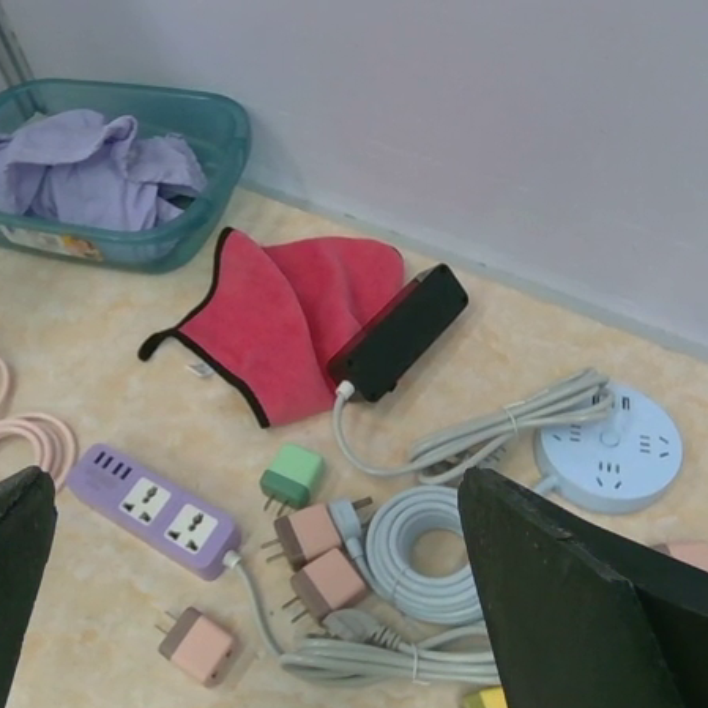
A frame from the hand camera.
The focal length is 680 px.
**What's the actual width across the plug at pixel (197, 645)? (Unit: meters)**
0.051 meters

